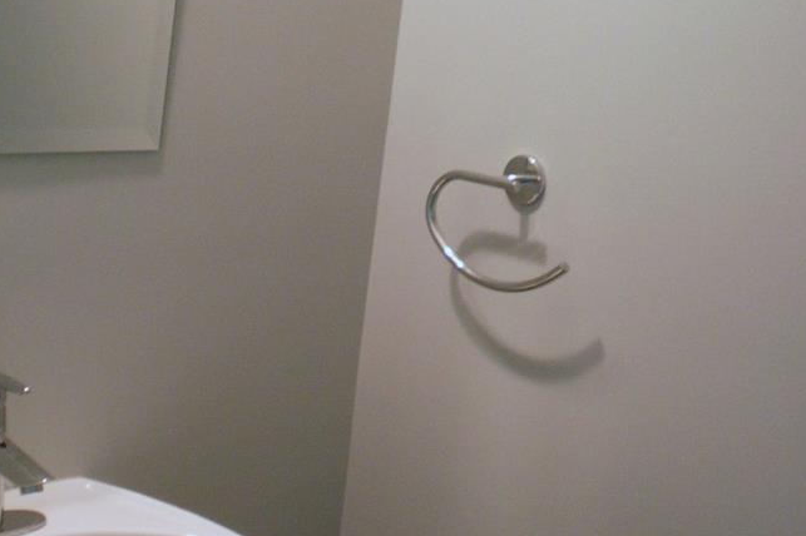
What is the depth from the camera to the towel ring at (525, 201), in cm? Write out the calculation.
Edge pixels: (479, 172), (509, 295)
True size parallel to the image plane ≈ 15.0 cm
Apparent size = √((509 − 479)² + (295 − 172)²) = 127 px
Focal length ≈ 1520 px
Depth = focal length × true size / apparent size = 1520 × 15.0 / 127 = 179.5 cm
